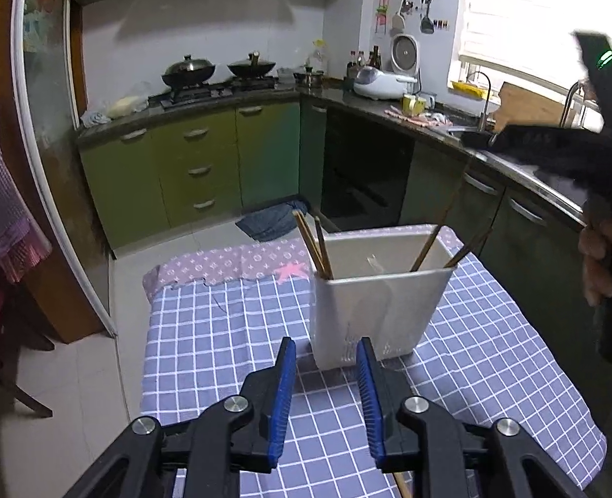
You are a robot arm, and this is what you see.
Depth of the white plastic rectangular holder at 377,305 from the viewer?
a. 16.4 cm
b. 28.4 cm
b
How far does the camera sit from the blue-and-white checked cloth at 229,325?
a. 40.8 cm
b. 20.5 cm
a
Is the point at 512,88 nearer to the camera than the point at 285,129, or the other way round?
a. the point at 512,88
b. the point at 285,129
a
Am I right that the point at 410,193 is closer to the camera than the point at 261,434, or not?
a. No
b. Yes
a
